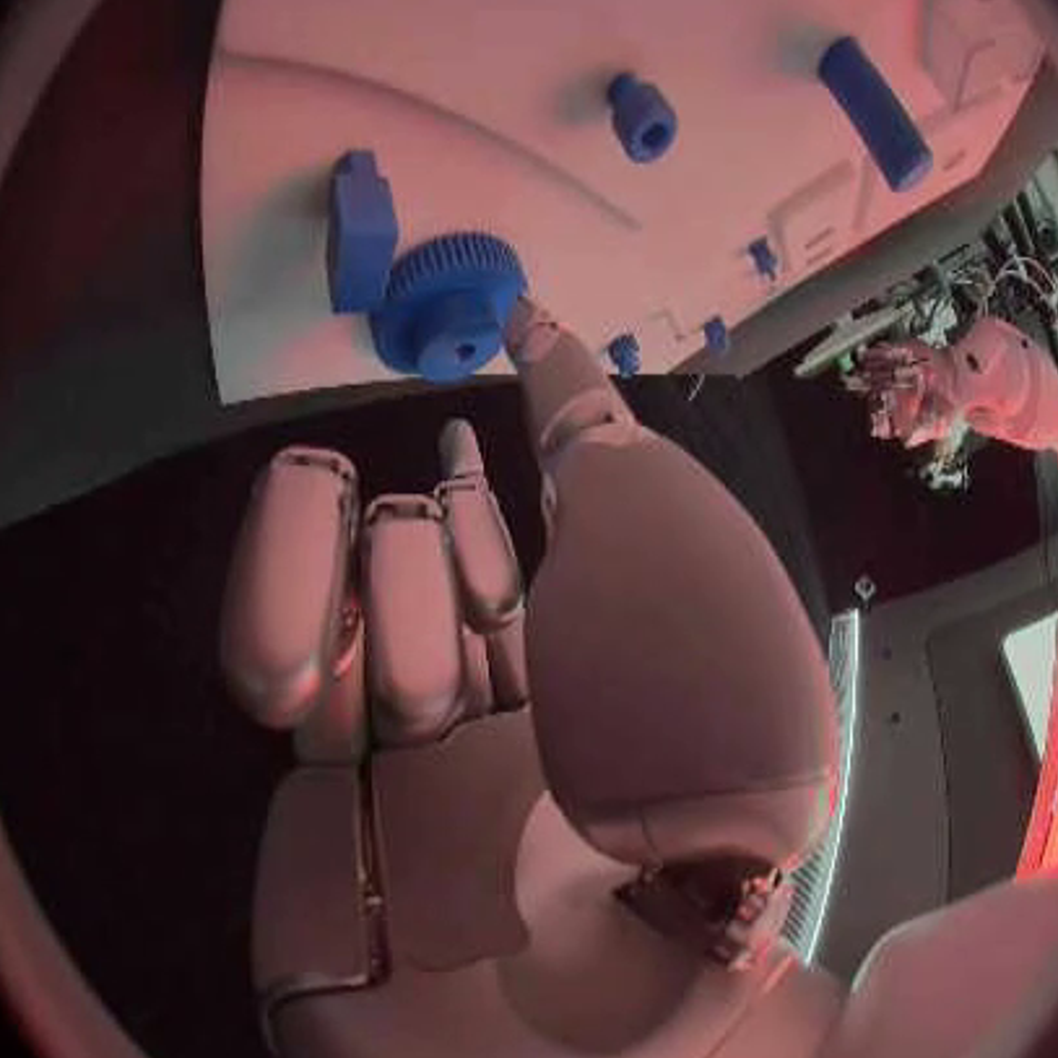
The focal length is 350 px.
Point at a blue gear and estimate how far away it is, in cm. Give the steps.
Position in the image: (448, 302)
Opposite edges: (418, 373), (474, 233)
Size in pixels = sqrt((474 - 418)^2 + (373 - 233)^2) = 151 px
True size: about 4.4 cm
Distance = focal length * true size / size in pixels = 350 * 4.4 / 151 = 10.2 cm
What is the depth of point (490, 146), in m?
0.071
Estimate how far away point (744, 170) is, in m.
0.103
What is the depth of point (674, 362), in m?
0.339
